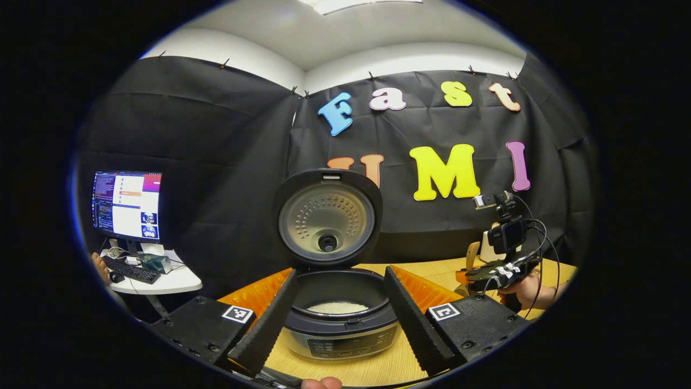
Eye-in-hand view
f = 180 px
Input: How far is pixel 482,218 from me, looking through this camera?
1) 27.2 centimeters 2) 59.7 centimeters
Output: 2)
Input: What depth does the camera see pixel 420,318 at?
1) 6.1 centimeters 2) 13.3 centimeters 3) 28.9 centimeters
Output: 1)
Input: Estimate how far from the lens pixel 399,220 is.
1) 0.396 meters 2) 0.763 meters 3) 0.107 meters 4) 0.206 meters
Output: 2)
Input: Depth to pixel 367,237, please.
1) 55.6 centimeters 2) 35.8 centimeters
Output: 2)
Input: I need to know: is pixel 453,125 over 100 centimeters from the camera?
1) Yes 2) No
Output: 2)
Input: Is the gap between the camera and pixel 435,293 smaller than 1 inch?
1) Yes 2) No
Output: 2)
